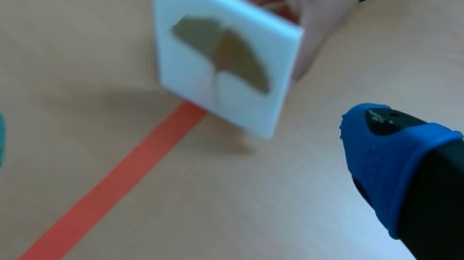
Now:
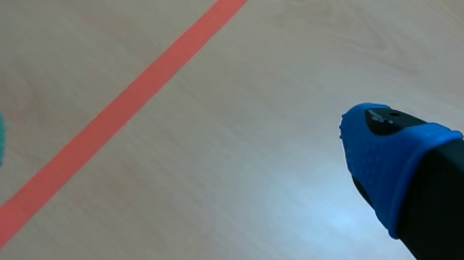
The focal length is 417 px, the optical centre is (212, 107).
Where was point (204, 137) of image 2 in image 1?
[276, 143]
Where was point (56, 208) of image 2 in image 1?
[127, 209]
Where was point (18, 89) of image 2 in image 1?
[91, 89]
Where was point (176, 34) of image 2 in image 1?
hidden
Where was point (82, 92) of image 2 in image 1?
[152, 93]
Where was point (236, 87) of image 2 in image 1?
[309, 91]
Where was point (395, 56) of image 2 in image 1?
out of view
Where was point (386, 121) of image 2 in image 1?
on the gripper
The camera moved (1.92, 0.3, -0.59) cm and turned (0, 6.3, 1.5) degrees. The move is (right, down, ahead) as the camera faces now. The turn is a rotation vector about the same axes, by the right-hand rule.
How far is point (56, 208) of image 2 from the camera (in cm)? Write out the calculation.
In image 1: (127, 209)
Lens distortion: small
With the camera's turn undone = (127, 209) rotated by (0, -6.3, -1.5) degrees = (81, 215)
Shift in x = 81 - 56 = 25 px
Pixels from centre = 81 - 212 = -131 px
Depth = (focal length · move right - pixels from centre · move ahead) / shift = (417 · 1.92 - (-131) · (-0.59)) / 25 = (800.64 - 77.29) / 25 = 723.35 / 25 = 28.9 cm
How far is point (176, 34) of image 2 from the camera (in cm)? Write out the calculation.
In image 1: hidden, so can't triangulate
Depth ≈ 35.6 cm
